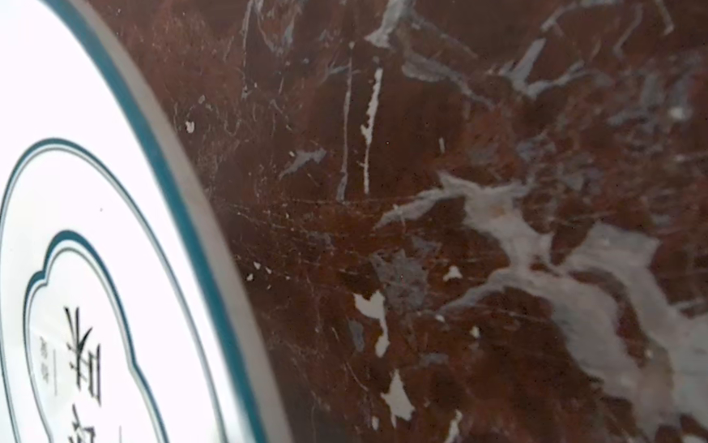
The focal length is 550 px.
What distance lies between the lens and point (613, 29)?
0.12 metres

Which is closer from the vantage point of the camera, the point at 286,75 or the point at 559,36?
the point at 559,36

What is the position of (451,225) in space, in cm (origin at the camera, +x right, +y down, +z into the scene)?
(2.3, 0.1, 14.5)

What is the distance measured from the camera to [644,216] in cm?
12.0

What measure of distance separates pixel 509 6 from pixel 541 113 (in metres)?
0.02

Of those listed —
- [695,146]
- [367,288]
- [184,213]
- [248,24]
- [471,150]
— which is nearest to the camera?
[184,213]

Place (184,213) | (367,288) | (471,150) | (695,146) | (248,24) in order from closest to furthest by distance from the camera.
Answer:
(184,213) < (695,146) < (471,150) < (367,288) < (248,24)

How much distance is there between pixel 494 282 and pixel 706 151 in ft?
0.16

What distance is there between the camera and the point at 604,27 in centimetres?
12.1

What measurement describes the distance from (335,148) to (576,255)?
71 mm

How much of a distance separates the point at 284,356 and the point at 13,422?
102 millimetres

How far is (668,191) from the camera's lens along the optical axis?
117mm

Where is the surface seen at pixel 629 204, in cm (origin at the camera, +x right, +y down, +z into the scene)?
(5.2, -0.3, 12.1)

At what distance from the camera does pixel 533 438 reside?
0.14 m

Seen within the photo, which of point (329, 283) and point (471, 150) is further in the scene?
point (329, 283)

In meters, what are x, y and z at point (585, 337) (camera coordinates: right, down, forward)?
(0.046, 0.022, 0.128)

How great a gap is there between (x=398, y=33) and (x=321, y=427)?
0.374ft

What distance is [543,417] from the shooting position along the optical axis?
134 mm

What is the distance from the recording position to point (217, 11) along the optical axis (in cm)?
20.1

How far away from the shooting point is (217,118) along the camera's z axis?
0.20 metres

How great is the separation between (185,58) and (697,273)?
0.593 ft

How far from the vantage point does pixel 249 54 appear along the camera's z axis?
0.623ft
